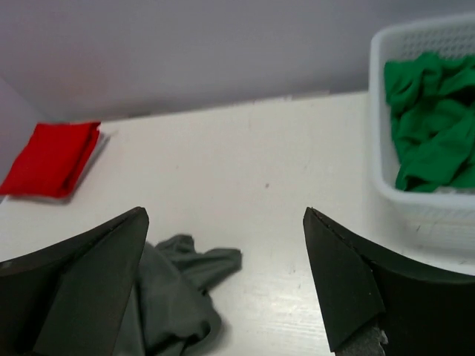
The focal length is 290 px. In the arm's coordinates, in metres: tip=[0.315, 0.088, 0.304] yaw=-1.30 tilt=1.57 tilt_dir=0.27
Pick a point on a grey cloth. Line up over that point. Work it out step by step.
Grey cloth: pixel (171, 319)
Where the gripper would land: (306, 333)
Error right in the image ≈ -0.163 m
Error up in the image ≈ 0.016 m
Image right, in the arm's axes = (cos(yaw), sin(yaw)) = (cos(-1.30), sin(-1.30)) = (0.267, -0.964)
Image up, in the arm's axes = (-sin(yaw), cos(yaw)) = (0.964, 0.267)
Move = error right × image right + error up × image up = -0.163 × (0.267, -0.964) + 0.016 × (0.964, 0.267) = (-0.028, 0.161) m
New position = tip + move = (0.315, 0.088) + (-0.028, 0.161) = (0.287, 0.249) m
Length of the move = √((-0.028)² + 0.161²) = 0.163 m
Lined up already (within 0.02 m)? 0.163 ≥ 0.02, so no
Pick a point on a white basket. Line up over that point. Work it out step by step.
White basket: pixel (442, 218)
Where the gripper would land: (306, 333)
Error right in the image ≈ 0.193 m
Error up in the image ≈ 0.116 m
Image right, in the arm's axes = (cos(yaw), sin(yaw)) = (cos(-1.30), sin(-1.30)) = (0.267, -0.964)
Image up, in the arm's axes = (-sin(yaw), cos(yaw)) = (0.964, 0.267)
Move = error right × image right + error up × image up = 0.193 × (0.267, -0.964) + 0.116 × (0.964, 0.267) = (0.163, -0.155) m
New position = tip + move = (0.315, 0.088) + (0.163, -0.155) = (0.478, -0.067) m
Length of the move = √(0.163² + (-0.155)²) = 0.225 m
Lined up already (within 0.02 m)? 0.225 ≥ 0.02, so no
